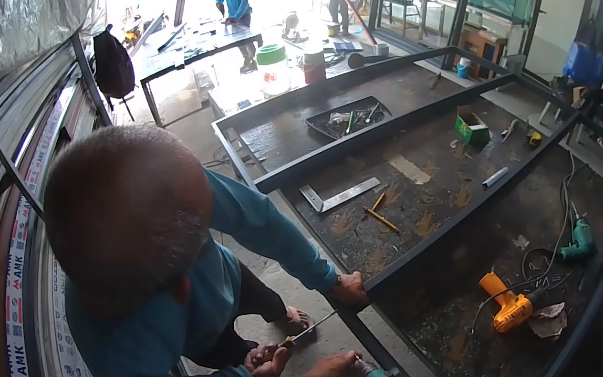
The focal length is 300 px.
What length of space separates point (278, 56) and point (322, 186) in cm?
81.1

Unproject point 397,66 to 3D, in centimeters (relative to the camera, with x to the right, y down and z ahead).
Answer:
(56.2, -77.0, 164.7)

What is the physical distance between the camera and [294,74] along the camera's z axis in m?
1.523

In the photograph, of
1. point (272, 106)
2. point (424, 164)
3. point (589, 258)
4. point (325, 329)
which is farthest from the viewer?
point (272, 106)

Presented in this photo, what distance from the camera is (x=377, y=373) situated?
37.1cm

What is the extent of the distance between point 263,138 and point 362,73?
721 mm

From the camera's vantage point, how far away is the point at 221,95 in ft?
5.413

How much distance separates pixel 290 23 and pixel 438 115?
417.9 centimetres

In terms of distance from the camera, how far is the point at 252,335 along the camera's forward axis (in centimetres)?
135.3

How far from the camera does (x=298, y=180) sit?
102.2 centimetres

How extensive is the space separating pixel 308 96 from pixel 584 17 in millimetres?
3129

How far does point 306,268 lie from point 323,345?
87.1cm

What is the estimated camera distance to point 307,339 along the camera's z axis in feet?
4.240

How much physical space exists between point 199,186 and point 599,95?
10.085ft

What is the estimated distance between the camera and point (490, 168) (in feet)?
3.153

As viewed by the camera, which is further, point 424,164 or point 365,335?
point 424,164

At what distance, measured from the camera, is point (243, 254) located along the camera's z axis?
5.727 feet

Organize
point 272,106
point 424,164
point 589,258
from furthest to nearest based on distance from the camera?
point 272,106, point 424,164, point 589,258

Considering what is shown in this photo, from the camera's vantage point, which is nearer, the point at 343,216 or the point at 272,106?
the point at 343,216

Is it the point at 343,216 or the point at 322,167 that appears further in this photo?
the point at 322,167

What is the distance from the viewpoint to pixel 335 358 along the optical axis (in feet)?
1.479

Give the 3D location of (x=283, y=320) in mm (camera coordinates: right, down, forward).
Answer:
(-109, 640, 1339)

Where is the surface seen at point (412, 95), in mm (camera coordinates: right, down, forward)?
(536, -471, 1343)
